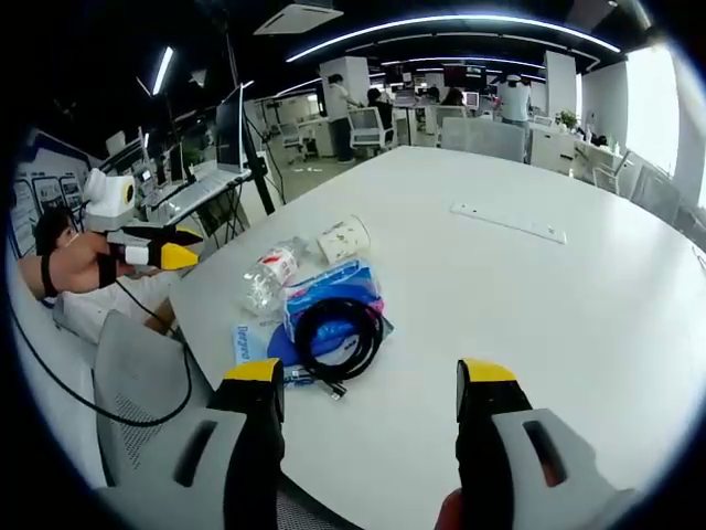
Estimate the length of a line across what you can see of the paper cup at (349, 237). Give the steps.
Actual size ≈ 8.3 cm
Edges: (322, 252), (365, 229)
Size in pixels = √((365 − 322)² + (252 − 229)²) = 49 px
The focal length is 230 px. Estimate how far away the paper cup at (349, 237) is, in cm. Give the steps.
Depth = focal length × actual size ÷ size in pixels = 230 × 8.3 ÷ 49 = 39.0 cm
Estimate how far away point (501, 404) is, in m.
0.061
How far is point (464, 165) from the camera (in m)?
0.789
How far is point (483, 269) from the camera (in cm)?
35.5
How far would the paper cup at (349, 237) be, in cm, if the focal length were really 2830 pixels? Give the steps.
Depth = focal length × actual size ÷ size in pixels = 2830 × 8.3 ÷ 49 = 479.4 cm
